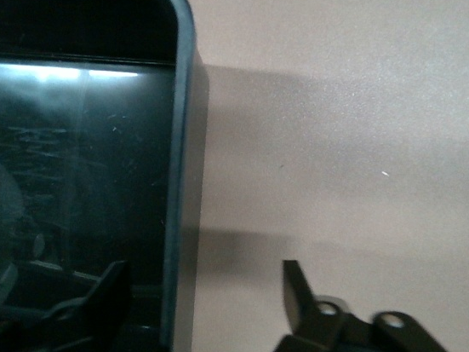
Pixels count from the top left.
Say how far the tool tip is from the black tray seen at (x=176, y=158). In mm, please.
93 millimeters
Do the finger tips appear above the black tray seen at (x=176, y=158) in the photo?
no
